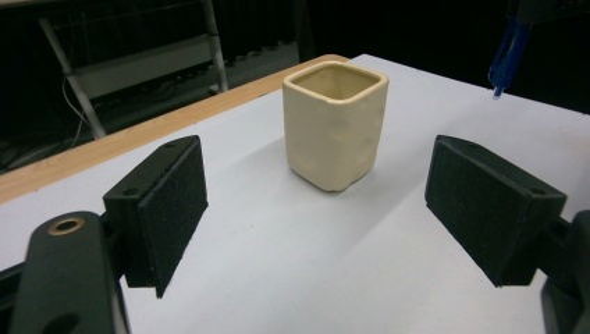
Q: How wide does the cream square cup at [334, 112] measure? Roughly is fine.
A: 4 in
